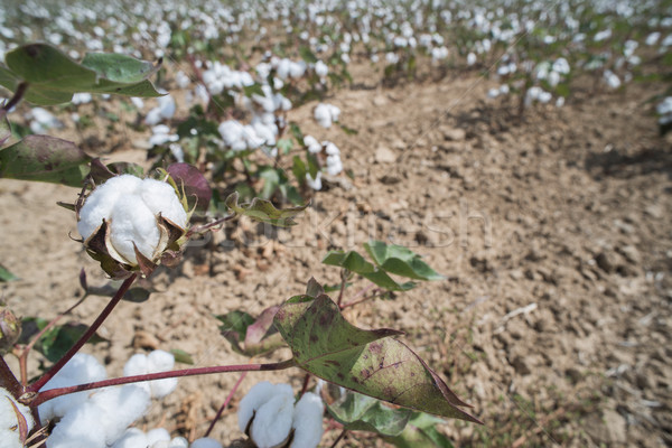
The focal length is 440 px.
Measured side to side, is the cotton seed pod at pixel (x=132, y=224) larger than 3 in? Nope.
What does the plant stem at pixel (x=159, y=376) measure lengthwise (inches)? 5.1 in.
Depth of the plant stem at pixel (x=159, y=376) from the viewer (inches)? 8.5 in.
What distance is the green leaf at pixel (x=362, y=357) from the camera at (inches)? 7.8 in.
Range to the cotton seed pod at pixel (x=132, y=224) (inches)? 7.3 in.
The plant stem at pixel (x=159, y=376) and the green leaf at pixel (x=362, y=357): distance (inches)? 4.0 in.
